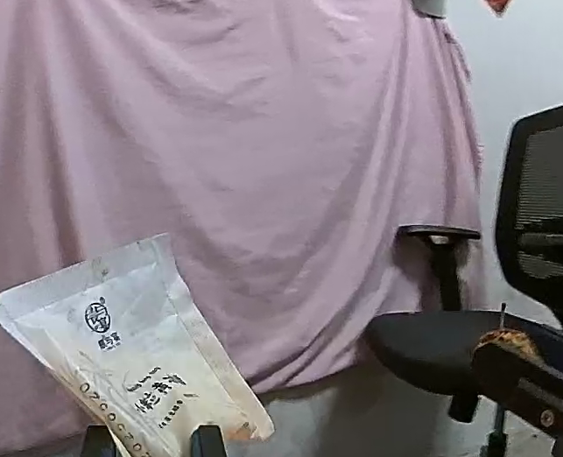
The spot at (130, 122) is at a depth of 1.028 metres.
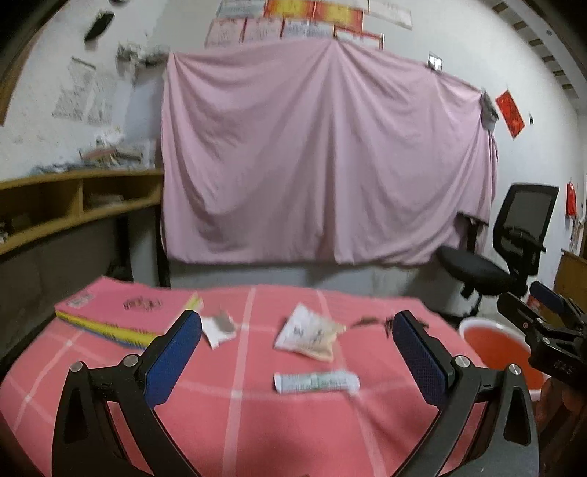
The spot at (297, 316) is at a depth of 0.265 metres.
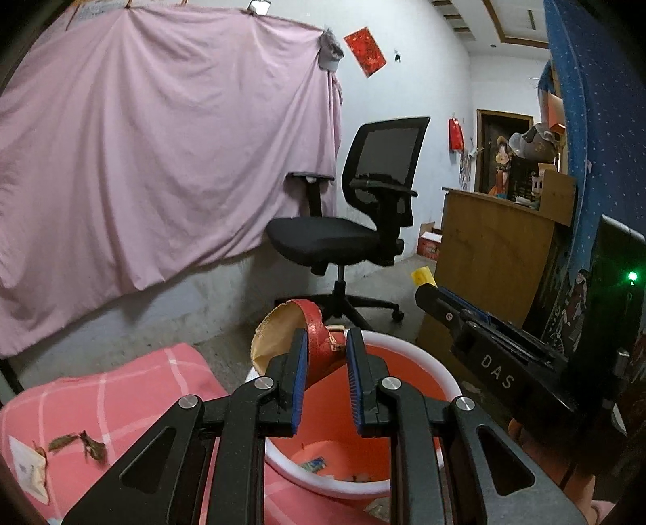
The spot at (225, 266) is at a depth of 1.012 metres.
